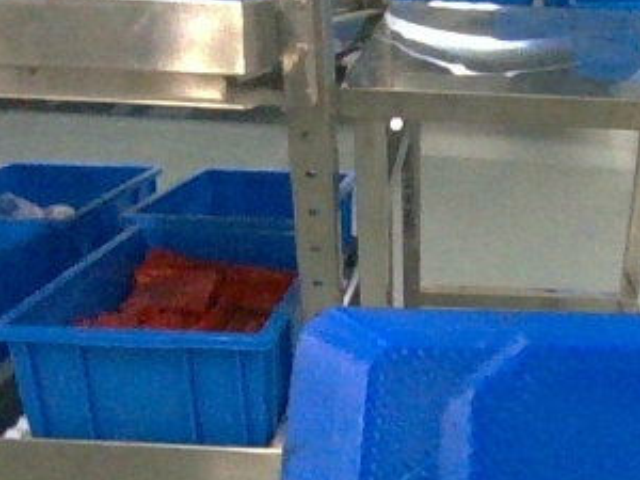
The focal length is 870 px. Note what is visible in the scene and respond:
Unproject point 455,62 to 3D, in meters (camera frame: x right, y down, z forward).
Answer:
(0.190, -0.245, 1.220)

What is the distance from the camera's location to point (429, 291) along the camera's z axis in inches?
73.17

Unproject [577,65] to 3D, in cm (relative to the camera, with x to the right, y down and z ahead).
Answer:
(36.1, -24.7, 120.5)

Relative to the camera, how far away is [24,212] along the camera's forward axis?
1860mm

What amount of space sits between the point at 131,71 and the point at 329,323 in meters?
0.882

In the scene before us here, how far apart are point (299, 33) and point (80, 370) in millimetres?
512

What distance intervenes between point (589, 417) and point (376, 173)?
108.4 centimetres

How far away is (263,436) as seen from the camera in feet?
3.774

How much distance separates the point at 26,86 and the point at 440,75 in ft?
1.632

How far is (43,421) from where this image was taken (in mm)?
1200

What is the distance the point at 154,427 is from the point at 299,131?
441mm

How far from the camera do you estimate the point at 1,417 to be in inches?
52.98

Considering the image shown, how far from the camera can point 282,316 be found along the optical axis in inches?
45.47

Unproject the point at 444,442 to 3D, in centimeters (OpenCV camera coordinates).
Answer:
(0.9, 1.5, 6.3)

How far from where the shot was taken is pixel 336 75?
3.503 feet

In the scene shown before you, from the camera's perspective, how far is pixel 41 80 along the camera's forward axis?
36.87 inches

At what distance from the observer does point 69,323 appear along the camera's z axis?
51.32 inches
